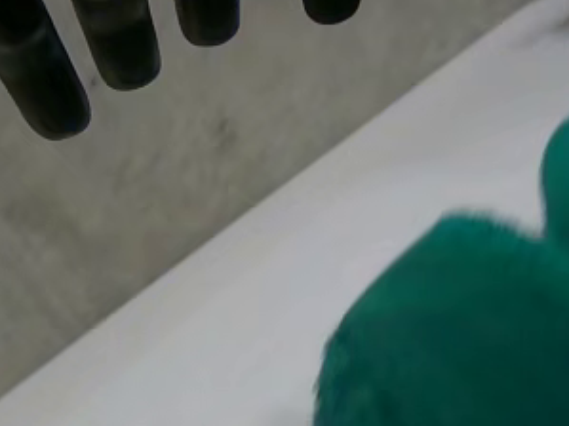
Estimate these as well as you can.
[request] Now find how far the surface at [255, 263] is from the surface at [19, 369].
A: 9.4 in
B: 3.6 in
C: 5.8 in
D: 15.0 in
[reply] A: 9.4 in
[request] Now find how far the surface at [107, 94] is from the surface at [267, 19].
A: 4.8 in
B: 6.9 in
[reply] B: 6.9 in
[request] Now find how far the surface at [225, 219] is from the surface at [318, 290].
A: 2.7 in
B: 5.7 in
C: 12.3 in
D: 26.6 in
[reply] C: 12.3 in
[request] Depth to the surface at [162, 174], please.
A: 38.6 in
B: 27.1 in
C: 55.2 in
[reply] B: 27.1 in
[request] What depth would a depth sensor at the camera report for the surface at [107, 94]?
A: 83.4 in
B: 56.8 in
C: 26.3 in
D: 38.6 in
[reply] C: 26.3 in
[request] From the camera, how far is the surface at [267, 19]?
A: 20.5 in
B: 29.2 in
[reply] B: 29.2 in
